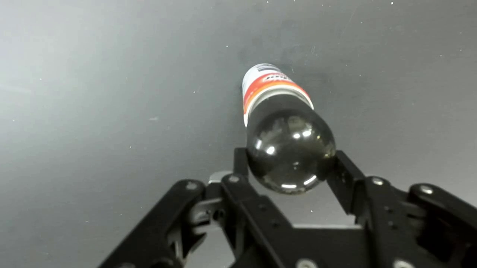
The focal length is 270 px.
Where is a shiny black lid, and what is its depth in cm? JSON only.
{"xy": [290, 140], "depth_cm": 14.5}
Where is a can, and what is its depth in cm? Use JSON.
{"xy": [267, 83], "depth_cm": 20.9}
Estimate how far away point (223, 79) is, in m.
0.334
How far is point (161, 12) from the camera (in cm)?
30.7
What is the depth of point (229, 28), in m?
0.314
